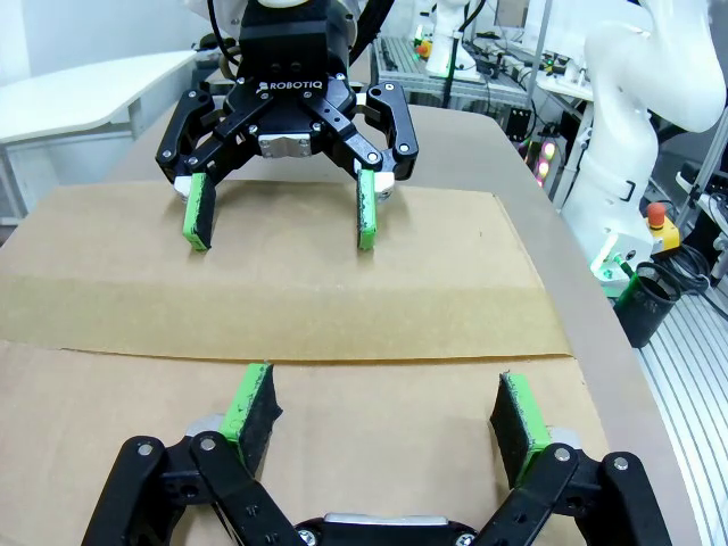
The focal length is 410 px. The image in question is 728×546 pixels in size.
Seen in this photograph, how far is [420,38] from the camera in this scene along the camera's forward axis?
1937 mm

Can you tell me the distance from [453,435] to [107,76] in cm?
120.0

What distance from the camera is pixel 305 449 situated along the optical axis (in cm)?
13.8

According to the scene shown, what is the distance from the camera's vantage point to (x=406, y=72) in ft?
4.775

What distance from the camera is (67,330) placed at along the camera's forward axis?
160 mm

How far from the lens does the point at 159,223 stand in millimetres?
227

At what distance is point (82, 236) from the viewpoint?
0.216m

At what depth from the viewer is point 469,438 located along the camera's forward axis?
0.138m

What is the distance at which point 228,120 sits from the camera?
0.209 metres

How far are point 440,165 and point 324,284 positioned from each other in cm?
38.1

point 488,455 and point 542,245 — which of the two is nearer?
point 488,455

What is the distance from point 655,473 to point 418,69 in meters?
1.605

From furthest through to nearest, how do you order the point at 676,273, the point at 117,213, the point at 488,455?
the point at 676,273, the point at 117,213, the point at 488,455

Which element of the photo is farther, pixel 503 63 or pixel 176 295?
pixel 503 63

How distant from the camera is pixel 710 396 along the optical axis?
0.418 metres

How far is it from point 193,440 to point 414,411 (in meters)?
0.083

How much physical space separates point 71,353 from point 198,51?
9.371 feet

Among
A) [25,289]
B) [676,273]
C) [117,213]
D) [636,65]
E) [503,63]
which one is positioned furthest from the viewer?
[503,63]

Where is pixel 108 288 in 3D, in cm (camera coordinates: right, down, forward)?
(-13.3, 0.5, 18.6)

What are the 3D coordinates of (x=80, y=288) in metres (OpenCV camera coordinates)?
(-0.152, 0.005, 0.184)

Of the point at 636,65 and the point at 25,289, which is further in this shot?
the point at 636,65

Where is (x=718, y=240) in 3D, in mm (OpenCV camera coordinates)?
(749, -82, 638)

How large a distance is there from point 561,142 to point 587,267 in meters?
1.901
